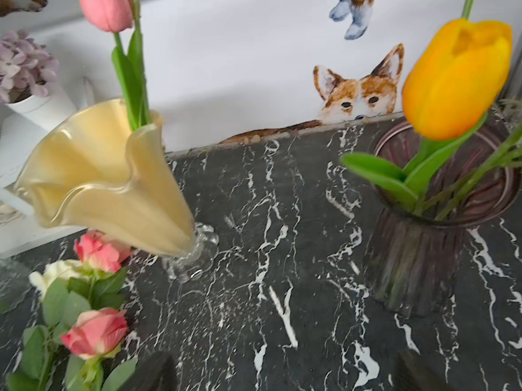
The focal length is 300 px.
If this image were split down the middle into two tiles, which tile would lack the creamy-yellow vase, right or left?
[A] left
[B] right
B
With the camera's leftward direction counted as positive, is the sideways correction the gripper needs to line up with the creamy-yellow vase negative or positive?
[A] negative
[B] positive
B
